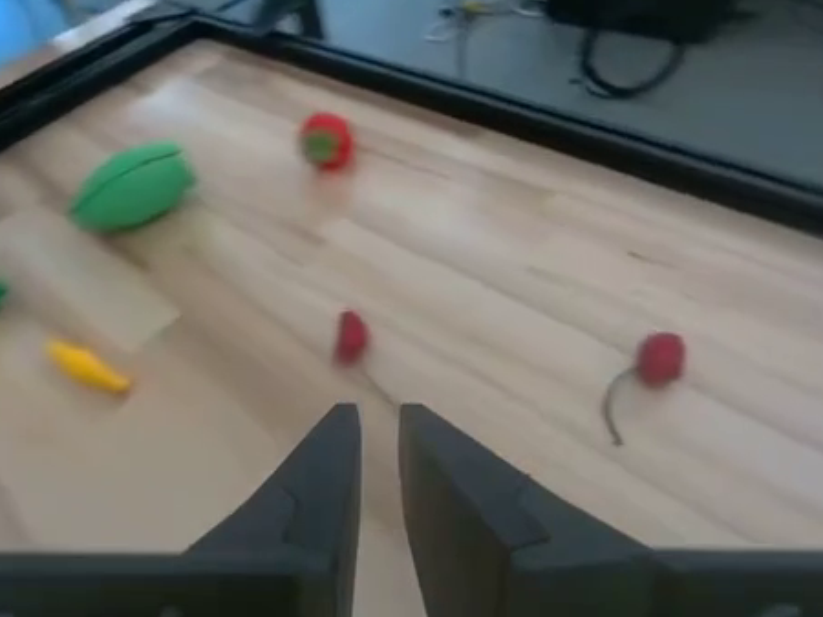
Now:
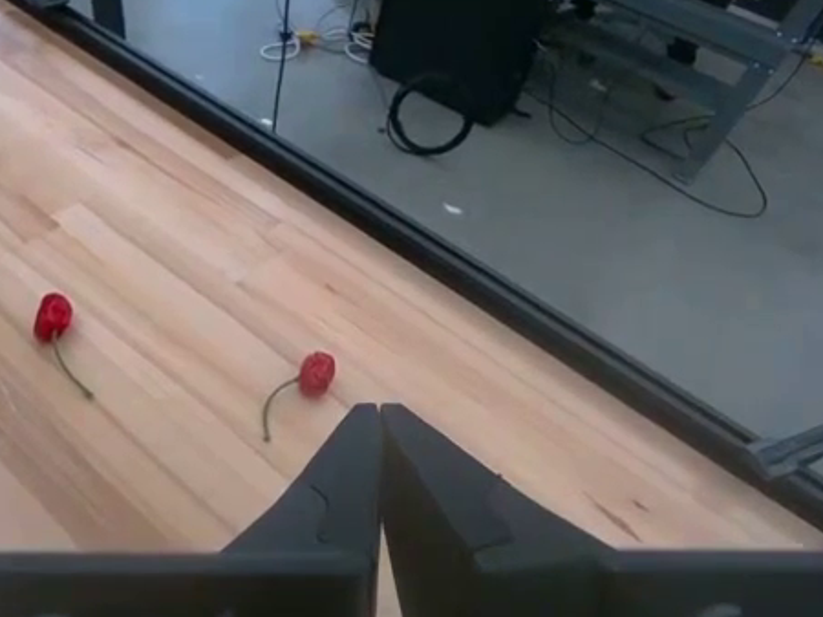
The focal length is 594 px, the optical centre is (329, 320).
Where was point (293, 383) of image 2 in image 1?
[629, 374]
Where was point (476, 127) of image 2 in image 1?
[689, 47]
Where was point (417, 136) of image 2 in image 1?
[617, 77]
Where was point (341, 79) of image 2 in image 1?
[516, 40]
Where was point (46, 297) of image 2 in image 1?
[340, 317]
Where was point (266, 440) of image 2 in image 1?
[616, 443]
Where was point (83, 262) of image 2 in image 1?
[359, 275]
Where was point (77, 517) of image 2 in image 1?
hidden
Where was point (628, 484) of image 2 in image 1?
out of view
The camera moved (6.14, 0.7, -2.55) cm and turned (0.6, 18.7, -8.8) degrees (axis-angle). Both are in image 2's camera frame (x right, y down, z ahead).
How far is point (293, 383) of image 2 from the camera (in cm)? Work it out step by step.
In image 1: (629, 374)
Lens distortion: small
Corrected for the turn = (629, 374) rotated by (-0.6, -18.7, 8.8) degrees = (404, 402)
Shift in x = 404 - 293 = 111 px
Pixels from centre = 404 - 329 = 75 px
Depth = (focal length * move right - pixels from centre * move ahead) / shift = (594 * 6.14 - 75 * (-2.55)) / 111 = (3647.16 - (-191.25)) / 111 = 3838.41 / 111 = 34.6 cm
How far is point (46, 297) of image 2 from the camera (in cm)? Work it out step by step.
In image 1: (340, 317)
Lens distortion: small
Corrected for the turn = (340, 317) rotated by (-0.6, -18.7, 8.8) degrees = (141, 310)
Shift in x = 141 - 46 = 95 px
Pixels from centre = 141 - 329 = -188 px
Depth = (focal length * move right - pixels from centre * move ahead) / shift = (594 * 6.14 - (-188) * (-2.55)) / 95 = (3647.16 - 479.4) / 95 = 3167.76 / 95 = 33.3 cm
